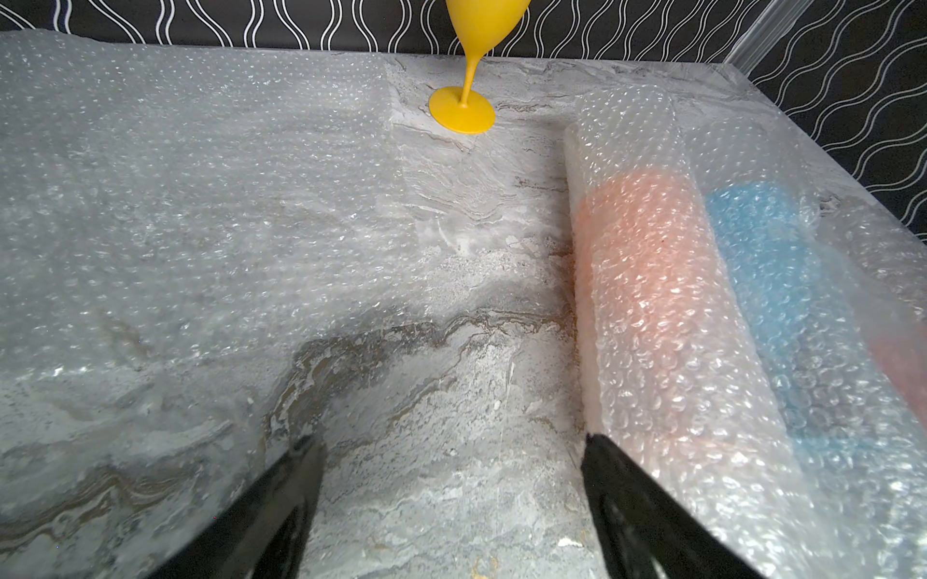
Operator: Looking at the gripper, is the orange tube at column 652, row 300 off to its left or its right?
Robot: Right, no doubt.
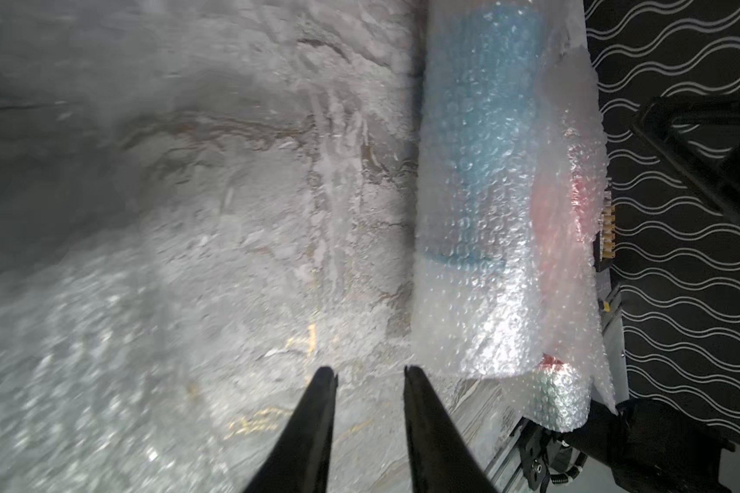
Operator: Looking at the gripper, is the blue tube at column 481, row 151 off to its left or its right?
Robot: Right, no doubt.
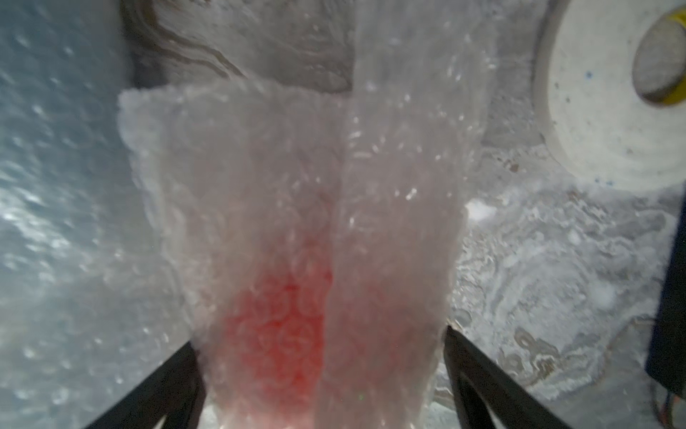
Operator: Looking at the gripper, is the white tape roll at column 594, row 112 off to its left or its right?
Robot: Right, no doubt.
